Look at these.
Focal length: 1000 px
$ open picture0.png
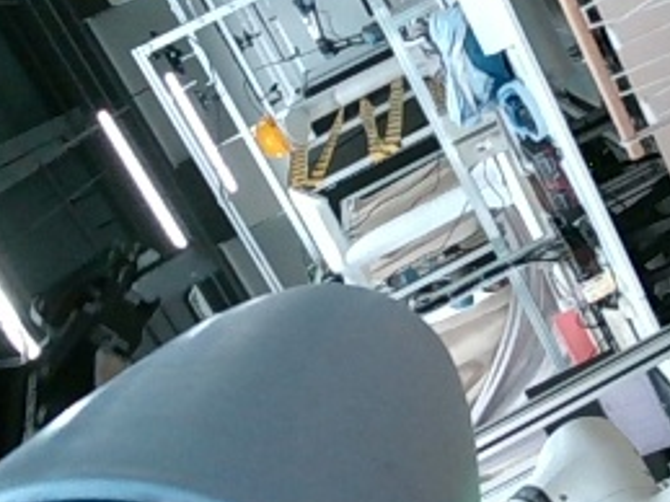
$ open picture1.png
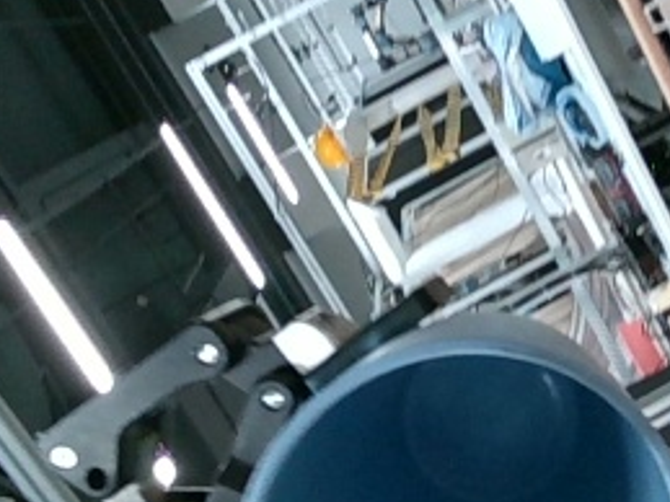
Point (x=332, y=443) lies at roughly 20.4 cm from the camera.
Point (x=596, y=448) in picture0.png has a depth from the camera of 105.1 cm.
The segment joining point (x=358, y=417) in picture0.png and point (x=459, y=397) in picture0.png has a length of 4.2 cm.
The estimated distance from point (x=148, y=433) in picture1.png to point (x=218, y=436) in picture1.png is 1.6 cm.
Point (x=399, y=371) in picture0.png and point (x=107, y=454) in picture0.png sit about 5.7 cm from each other.
